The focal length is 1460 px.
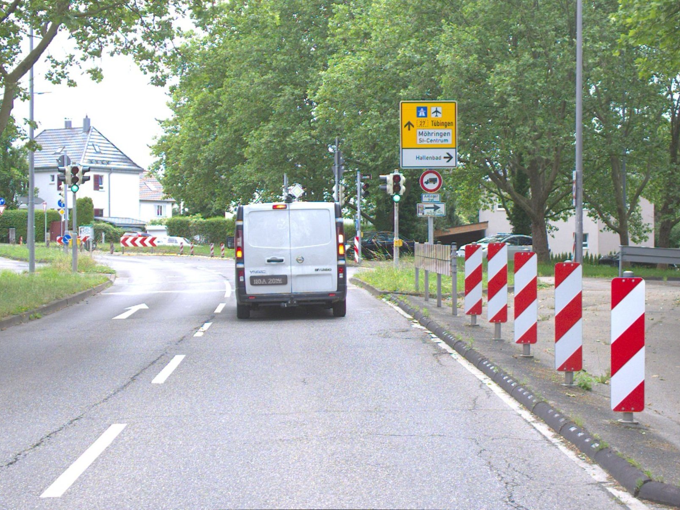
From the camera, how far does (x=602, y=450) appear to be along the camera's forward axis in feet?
32.4

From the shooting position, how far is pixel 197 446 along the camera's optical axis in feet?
34.1

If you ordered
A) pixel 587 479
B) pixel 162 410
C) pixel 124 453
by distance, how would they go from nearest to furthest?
1. pixel 587 479
2. pixel 124 453
3. pixel 162 410

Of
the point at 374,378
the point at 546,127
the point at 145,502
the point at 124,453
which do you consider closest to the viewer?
the point at 145,502

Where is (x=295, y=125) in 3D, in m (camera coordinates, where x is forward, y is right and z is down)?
(72.51, -2.23, -6.42)

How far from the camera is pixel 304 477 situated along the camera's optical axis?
902 centimetres

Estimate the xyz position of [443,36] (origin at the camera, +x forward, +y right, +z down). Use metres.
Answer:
(62.25, 4.42, -9.27)

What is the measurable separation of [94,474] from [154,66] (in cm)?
2469

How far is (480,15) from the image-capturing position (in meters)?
53.7

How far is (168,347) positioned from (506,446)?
9.28 metres

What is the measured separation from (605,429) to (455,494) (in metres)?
2.64

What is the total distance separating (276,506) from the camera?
318 inches

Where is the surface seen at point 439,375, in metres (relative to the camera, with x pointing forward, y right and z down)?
(15.19, 1.04, 1.25)

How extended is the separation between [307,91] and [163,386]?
58759 millimetres

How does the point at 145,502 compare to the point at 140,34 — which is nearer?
the point at 145,502

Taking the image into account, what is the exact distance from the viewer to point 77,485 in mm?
8914

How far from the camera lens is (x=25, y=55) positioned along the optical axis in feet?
118

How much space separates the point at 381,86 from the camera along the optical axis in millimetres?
60227

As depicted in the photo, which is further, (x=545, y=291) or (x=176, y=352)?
(x=176, y=352)

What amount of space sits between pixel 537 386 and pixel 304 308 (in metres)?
10.3

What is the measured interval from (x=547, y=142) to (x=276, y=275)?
39.4m

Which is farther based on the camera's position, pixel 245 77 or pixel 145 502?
pixel 245 77

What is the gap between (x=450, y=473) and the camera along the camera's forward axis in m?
9.23
